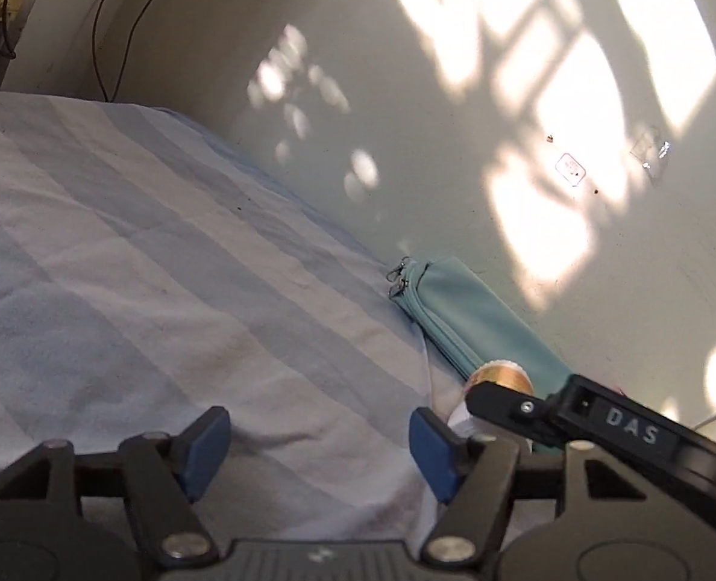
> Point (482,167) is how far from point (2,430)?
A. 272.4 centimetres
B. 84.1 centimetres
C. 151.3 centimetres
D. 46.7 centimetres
D.
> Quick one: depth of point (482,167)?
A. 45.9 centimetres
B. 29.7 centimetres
A.
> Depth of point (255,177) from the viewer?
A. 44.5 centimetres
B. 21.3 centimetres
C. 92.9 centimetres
A.
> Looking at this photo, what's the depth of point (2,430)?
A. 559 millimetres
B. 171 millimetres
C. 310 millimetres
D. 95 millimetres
D.
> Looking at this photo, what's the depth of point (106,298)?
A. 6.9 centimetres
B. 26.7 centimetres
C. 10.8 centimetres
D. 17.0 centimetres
D.
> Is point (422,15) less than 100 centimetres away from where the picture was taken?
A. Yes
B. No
A.
